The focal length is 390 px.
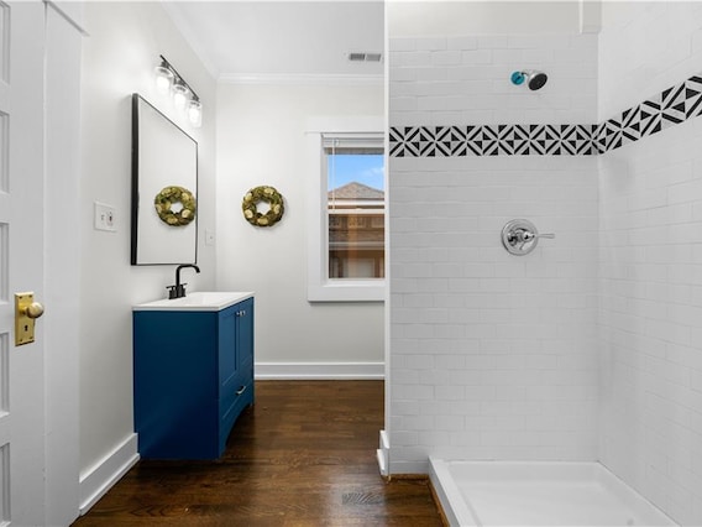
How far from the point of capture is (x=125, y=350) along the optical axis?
6.07ft

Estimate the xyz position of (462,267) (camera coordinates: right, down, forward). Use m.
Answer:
(0.49, 0.02, 1.75)

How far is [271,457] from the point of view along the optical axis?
1.96 m

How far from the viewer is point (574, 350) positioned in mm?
1761

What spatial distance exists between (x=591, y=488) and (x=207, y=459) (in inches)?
68.6

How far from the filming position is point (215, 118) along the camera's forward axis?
127 inches

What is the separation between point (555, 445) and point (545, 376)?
31 cm

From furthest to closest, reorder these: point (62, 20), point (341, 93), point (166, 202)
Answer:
point (341, 93)
point (166, 202)
point (62, 20)

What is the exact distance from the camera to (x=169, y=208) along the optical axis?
7.60ft

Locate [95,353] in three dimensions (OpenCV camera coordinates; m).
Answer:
(-1.09, 0.38, 1.63)

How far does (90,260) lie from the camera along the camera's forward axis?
5.27 feet

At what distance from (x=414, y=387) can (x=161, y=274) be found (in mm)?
1578

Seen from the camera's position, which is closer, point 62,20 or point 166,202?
point 62,20

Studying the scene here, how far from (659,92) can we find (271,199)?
97.9 inches

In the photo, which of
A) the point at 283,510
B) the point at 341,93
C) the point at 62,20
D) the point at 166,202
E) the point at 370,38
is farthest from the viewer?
the point at 341,93

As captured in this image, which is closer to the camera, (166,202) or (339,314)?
(166,202)

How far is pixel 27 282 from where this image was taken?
1120mm

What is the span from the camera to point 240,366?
233 centimetres

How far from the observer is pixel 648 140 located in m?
1.46

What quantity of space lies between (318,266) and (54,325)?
2.12m

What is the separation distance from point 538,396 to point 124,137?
2268 millimetres

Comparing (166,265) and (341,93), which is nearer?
(166,265)

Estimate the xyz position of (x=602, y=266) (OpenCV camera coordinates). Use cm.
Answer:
(108, 1, 173)
